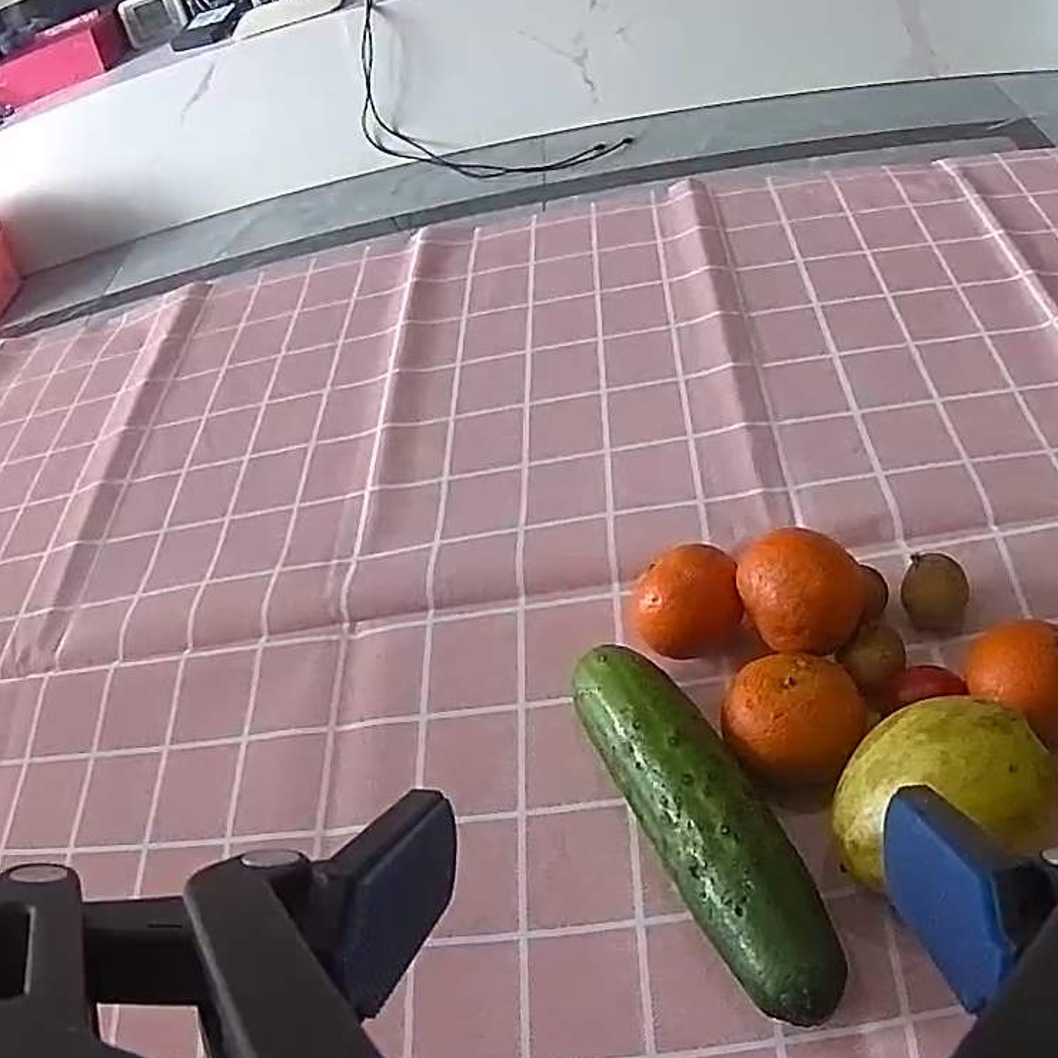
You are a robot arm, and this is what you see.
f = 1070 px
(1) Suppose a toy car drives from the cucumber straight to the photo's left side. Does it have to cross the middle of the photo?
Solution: Yes
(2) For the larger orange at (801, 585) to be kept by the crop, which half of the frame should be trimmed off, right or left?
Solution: Left
